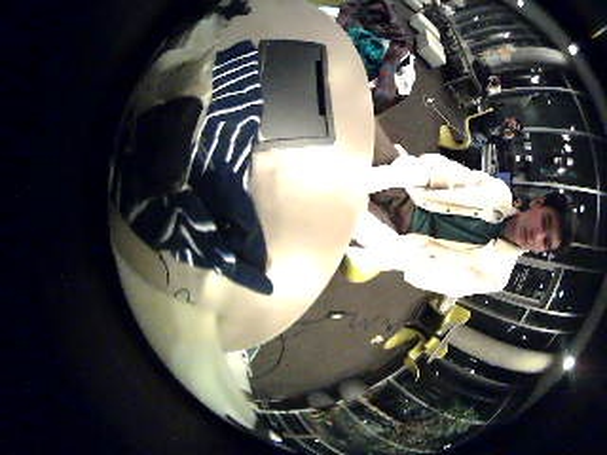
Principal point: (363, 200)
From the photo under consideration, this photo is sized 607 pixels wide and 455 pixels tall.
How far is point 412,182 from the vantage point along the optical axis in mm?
535

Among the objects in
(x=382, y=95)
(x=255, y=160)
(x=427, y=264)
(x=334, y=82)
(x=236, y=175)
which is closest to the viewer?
(x=236, y=175)

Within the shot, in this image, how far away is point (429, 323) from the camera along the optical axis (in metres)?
1.98

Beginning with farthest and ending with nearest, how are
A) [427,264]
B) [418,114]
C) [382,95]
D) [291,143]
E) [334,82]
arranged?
[418,114], [382,95], [427,264], [334,82], [291,143]

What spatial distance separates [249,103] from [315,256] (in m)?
0.26

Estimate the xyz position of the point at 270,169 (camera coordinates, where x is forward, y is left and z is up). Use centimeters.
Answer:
(17.8, 13.4, 4.4)

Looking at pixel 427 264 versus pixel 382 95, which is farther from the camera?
pixel 382 95

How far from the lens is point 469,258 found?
1.277 ft

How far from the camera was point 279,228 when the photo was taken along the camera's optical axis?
7.55 inches

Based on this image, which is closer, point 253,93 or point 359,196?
point 253,93

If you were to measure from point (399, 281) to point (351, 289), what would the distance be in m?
0.69

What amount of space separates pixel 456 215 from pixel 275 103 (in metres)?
0.60

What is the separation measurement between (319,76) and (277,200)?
228 millimetres

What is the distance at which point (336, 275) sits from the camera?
110.0 cm

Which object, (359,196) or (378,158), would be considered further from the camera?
(378,158)

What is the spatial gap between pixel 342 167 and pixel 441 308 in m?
3.76

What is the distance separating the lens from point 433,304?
2.21 meters

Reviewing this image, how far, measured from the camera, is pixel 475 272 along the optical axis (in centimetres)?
36.1

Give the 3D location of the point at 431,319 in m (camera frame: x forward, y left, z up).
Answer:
(2.004, -1.262, -2.237)

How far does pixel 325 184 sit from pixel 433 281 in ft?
1.41

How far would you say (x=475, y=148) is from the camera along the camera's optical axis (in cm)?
145.9

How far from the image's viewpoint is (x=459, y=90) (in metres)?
2.02

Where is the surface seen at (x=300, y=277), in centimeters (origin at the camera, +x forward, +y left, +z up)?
(21.2, 10.9, -13.2)
